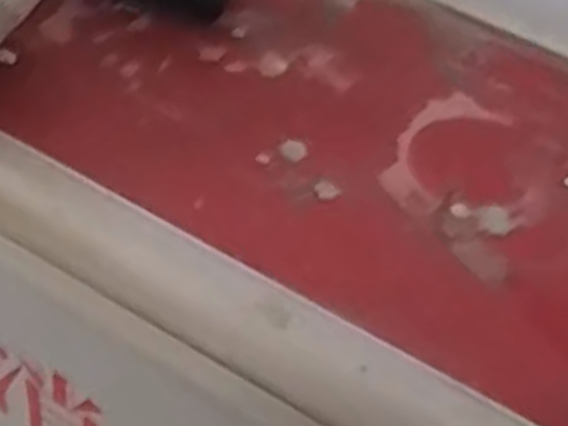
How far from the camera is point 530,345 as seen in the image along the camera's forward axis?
371 mm

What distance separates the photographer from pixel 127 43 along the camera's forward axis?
424 millimetres

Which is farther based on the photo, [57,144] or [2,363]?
[2,363]

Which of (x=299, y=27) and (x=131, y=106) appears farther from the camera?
(x=299, y=27)

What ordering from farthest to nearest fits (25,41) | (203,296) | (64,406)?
(64,406), (25,41), (203,296)

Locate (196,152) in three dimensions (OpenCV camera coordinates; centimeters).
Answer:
(-3.6, -2.5, 39.6)

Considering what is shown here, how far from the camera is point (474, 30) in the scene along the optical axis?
0.466 m

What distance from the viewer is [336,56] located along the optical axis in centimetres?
43.9

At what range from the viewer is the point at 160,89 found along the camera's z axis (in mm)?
413

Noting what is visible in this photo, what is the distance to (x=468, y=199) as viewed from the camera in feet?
1.322

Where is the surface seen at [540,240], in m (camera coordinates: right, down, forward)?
(0.100, 0.010, 0.398)

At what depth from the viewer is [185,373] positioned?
1.280 ft

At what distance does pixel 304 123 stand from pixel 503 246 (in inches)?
3.70

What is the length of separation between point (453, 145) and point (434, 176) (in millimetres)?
20

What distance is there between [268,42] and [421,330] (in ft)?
0.489

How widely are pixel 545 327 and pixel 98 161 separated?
0.603 feet

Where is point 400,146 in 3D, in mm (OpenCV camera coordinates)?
(48, -28, 411)

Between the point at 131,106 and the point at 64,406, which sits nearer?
the point at 131,106

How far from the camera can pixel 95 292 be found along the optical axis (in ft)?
1.269

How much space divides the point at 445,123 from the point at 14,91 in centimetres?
18.6

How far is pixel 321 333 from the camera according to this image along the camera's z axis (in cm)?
35.5

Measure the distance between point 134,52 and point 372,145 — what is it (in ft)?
0.368

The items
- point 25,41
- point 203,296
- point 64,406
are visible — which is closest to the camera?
point 203,296
